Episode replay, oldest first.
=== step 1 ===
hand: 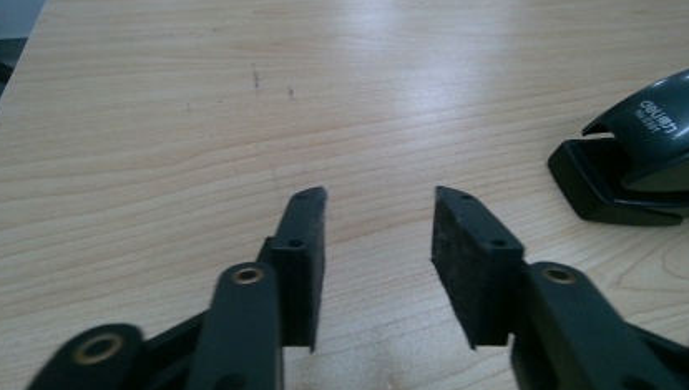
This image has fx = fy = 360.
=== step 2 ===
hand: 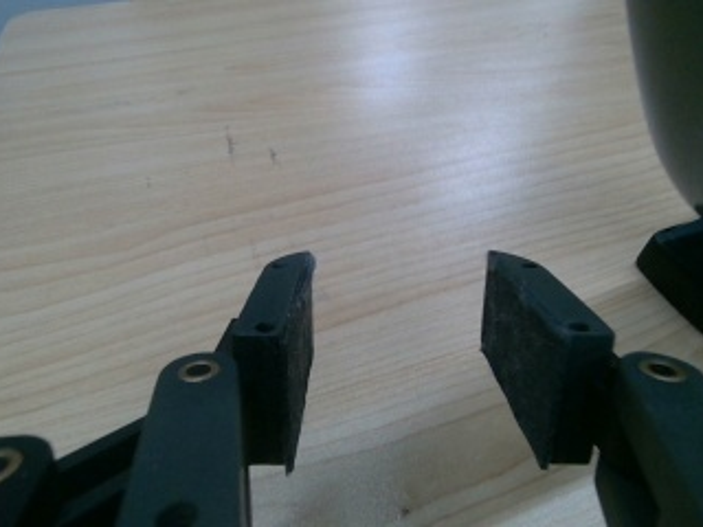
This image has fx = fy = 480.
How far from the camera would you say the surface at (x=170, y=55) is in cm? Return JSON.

{"estimate_cm": 33.9}

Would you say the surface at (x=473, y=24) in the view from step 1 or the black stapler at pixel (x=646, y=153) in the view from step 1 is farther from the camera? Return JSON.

{"estimate": "surface at (x=473, y=24) in the view from step 1"}

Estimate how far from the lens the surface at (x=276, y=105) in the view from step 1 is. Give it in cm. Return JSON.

{"estimate_cm": 22.2}

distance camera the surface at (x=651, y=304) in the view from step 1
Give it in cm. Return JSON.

{"estimate_cm": 15.4}

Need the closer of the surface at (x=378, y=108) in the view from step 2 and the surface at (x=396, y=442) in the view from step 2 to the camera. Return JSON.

{"estimate": "surface at (x=396, y=442) in the view from step 2"}

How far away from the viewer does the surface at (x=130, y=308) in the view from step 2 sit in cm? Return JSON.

{"estimate_cm": 17.7}

